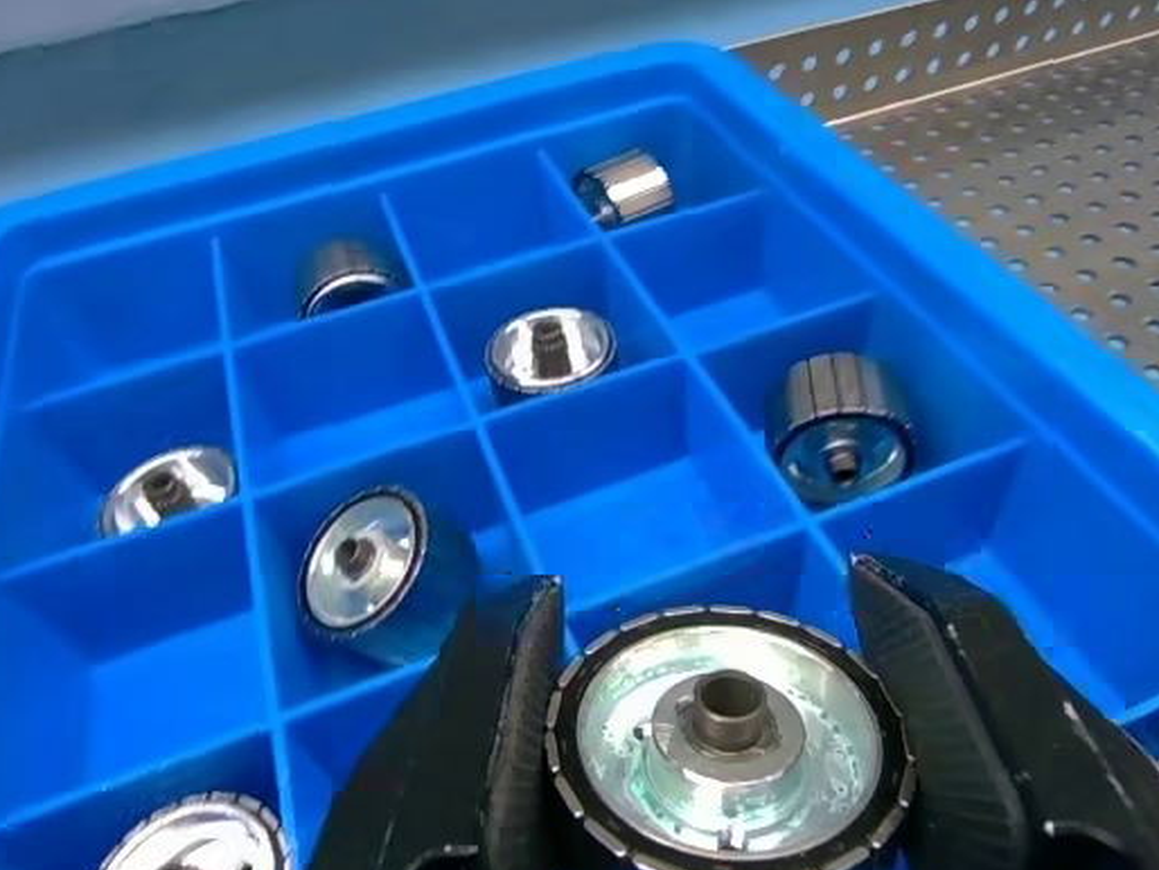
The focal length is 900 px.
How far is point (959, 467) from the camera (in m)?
0.181
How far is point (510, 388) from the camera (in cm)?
22.6
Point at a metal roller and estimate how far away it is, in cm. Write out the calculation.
Location: (733, 805)
Edges: (558, 806), (907, 806)
Size in the image = 907 − 558 = 349 px
True size ≈ 3.0 cm
Distance = focal length × true size ÷ size in the image = 900 × 3.0 ÷ 349 = 7.7 cm
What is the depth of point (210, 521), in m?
0.189
